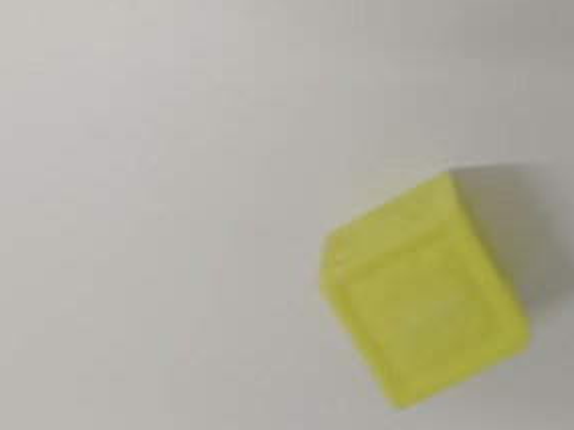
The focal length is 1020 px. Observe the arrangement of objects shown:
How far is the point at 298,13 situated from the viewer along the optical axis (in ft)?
1.194

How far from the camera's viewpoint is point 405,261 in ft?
1.090

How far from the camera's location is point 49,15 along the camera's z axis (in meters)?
0.373

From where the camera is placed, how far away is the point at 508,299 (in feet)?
1.085

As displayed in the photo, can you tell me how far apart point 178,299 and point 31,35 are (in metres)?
0.111

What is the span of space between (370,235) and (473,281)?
4.2 cm

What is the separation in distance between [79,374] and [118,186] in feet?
0.255

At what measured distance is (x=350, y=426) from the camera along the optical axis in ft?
1.322

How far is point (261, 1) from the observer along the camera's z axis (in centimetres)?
36.4

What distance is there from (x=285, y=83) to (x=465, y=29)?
0.221 feet

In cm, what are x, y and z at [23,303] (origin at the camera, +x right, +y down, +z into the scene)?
(-10.0, 3.4, 40.2)

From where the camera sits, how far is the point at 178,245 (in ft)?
1.282

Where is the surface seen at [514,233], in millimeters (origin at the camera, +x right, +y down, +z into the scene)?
(85, 7, 377)

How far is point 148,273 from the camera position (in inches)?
15.54

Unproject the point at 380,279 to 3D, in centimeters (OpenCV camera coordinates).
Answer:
(3.1, 2.1, 33.5)

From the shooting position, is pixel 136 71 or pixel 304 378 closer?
pixel 136 71

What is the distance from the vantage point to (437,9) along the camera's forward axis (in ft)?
1.177

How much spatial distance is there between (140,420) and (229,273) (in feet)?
0.234

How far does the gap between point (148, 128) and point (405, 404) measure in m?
0.137

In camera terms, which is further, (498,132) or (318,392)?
(318,392)
